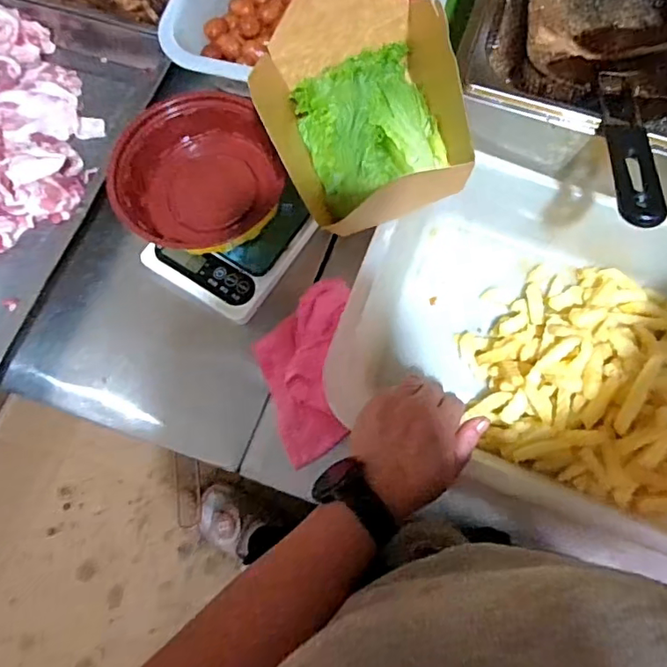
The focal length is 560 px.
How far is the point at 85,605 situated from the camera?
4.542 feet

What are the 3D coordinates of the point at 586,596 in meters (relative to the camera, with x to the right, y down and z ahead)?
(0.114, 0.114, 0.256)

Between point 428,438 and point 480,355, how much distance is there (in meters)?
0.132

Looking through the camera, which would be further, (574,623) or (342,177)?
(342,177)

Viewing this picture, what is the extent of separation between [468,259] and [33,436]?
1.129 m

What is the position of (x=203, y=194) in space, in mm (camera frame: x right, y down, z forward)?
(-140, -158, 612)

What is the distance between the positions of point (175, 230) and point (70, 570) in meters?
1.052

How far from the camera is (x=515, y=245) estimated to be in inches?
23.71

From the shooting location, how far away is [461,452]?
463mm

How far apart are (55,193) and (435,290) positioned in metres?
0.422

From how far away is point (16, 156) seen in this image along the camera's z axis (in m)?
0.610

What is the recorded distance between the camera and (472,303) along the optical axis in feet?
1.946

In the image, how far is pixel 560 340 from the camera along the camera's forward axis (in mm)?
522

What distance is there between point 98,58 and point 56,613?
119.4 centimetres

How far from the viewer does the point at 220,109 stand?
1.891ft

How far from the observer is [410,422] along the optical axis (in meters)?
0.471

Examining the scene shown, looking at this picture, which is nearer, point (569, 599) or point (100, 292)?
point (569, 599)

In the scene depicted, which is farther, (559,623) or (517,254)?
(517,254)

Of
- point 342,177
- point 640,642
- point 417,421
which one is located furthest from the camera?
point 342,177

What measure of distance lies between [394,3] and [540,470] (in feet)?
1.457

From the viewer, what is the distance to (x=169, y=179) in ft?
1.951

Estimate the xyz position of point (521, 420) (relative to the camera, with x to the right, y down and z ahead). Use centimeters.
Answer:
(17.5, 7.5, 51.3)

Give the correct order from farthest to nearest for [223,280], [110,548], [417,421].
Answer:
1. [110,548]
2. [223,280]
3. [417,421]
